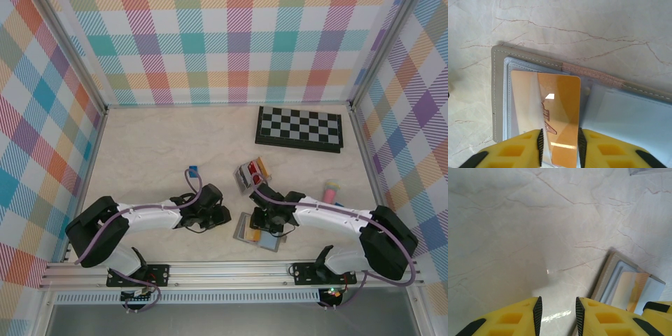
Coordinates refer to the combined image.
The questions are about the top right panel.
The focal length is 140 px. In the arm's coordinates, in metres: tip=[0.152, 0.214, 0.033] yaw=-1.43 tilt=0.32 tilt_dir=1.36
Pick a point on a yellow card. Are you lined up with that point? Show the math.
Yellow card: at (561, 105)
Spot straight below the gripper: (565, 124)
Error right in the image ≈ -0.003 m
Error up in the image ≈ 0.017 m
Image right, in the arm's axes = (cos(yaw), sin(yaw)) = (cos(-1.43), sin(-1.43)) = (0.140, -0.990)
Image up, in the arm's axes = (-sin(yaw), cos(yaw)) = (0.990, 0.140)
Move = error right × image right + error up × image up = -0.003 × (0.140, -0.990) + 0.017 × (0.990, 0.140) = (0.016, 0.005) m
Target = tip + move = (0.152, 0.214) + (0.016, 0.005) = (0.168, 0.219) m
Length of the move = √(0.016² + 0.005²) = 0.017 m
Lined up (within 0.02 m)? 0.017 < 0.02, so yes
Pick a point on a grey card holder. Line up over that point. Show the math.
Grey card holder: at (498, 91)
Spot straight below the gripper: (565, 124)
Error right in the image ≈ -0.069 m
Error up in the image ≈ 0.015 m
Image right, in the arm's axes = (cos(yaw), sin(yaw)) = (cos(-1.43), sin(-1.43)) = (0.140, -0.990)
Image up, in the arm's axes = (-sin(yaw), cos(yaw)) = (0.990, 0.140)
Move = error right × image right + error up × image up = -0.069 × (0.140, -0.990) + 0.015 × (0.990, 0.140) = (0.005, 0.070) m
Target = tip + move = (0.152, 0.214) + (0.005, 0.070) = (0.157, 0.284) m
Length of the move = √(0.005² + 0.070²) = 0.070 m
Lined up to begin with (within 0.02 m)? 0.070 ≥ 0.02, so no
